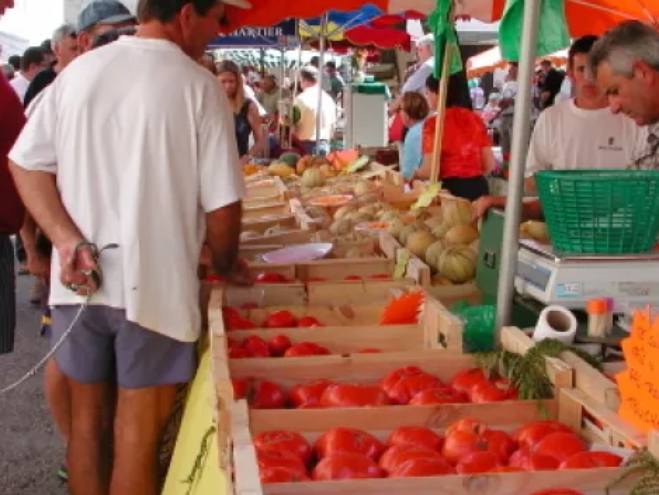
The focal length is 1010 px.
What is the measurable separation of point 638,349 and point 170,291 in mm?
1626

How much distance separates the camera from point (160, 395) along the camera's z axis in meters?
3.37

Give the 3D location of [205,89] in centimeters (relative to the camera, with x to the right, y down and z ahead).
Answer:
(-39, -50, 322)

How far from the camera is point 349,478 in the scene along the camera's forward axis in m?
2.06

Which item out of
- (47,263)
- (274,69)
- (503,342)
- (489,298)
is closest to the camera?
(503,342)

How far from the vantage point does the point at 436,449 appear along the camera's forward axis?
90.6 inches

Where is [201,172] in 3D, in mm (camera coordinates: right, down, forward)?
(-410, -242, 3260)

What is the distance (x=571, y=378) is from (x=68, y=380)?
1826 millimetres

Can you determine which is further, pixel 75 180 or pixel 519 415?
pixel 75 180

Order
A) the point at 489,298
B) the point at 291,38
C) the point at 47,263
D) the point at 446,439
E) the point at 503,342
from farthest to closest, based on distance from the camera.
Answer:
the point at 291,38
the point at 47,263
the point at 489,298
the point at 503,342
the point at 446,439

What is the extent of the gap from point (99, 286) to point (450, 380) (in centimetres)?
114

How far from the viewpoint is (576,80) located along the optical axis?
5.43 metres

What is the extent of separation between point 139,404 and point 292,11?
5.78 metres

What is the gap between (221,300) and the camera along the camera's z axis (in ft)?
11.8

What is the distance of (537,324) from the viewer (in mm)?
2875

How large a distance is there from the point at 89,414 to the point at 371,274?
1418mm

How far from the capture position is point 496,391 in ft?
8.54

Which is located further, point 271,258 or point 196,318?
point 271,258

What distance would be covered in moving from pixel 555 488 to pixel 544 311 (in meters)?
0.88

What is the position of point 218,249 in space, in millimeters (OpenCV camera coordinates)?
(-377, 7, 3457)

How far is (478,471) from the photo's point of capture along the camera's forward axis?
214 cm

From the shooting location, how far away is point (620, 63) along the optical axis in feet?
11.3

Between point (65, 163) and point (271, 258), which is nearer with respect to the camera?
point (65, 163)
